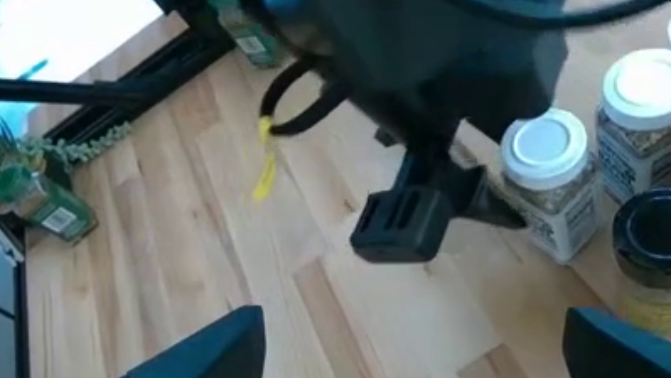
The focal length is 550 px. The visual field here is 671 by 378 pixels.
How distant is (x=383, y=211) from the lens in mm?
274

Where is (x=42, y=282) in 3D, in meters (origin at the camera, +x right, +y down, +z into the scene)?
(-0.351, 0.114, 0.666)

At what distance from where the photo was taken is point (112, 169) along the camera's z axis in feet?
2.372

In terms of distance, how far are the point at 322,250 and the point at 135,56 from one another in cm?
48.5

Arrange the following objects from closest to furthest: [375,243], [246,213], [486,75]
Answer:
[486,75], [375,243], [246,213]

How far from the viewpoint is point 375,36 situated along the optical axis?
18.7cm

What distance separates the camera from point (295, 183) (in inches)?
22.27

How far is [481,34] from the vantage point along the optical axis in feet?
0.682

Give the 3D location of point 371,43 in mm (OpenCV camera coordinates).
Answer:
(13, -49, 188)

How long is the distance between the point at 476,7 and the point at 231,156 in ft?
1.558

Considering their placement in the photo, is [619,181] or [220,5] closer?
[619,181]

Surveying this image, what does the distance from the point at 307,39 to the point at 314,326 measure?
0.320 metres

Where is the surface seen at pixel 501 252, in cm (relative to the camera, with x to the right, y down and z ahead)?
(13.3, 5.1, 42.7)

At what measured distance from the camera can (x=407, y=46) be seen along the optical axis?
7.60 inches

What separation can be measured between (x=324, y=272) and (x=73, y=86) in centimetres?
43.2

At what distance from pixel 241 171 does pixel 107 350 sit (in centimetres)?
23.3

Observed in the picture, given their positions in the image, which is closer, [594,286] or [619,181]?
[619,181]

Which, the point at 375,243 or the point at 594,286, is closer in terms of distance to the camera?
the point at 375,243

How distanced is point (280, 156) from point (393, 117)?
33.1 cm

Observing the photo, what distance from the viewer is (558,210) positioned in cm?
30.0

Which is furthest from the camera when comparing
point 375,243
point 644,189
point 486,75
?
point 644,189

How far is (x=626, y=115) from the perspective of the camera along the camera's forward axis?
0.276 meters

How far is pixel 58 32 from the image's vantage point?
2.884 meters
